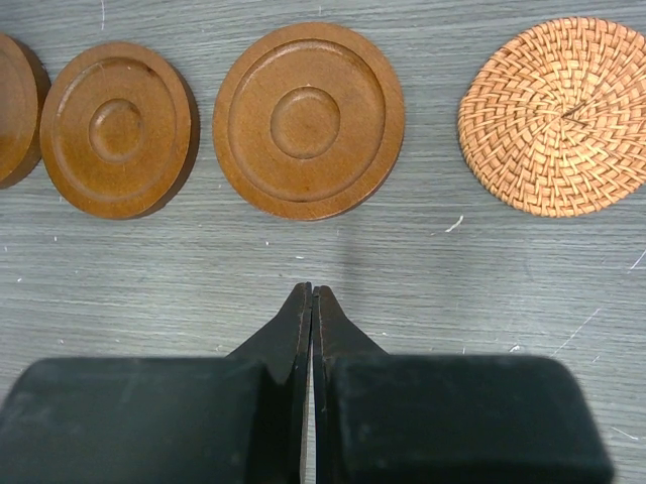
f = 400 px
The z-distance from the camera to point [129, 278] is 0.256 m.
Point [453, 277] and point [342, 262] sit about 0.061 m from each other.
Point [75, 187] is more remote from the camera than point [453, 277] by 0.039 m.
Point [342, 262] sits 0.226 m from the camera.
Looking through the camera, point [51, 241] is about 0.269 m away.
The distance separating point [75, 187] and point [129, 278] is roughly 0.068 m.
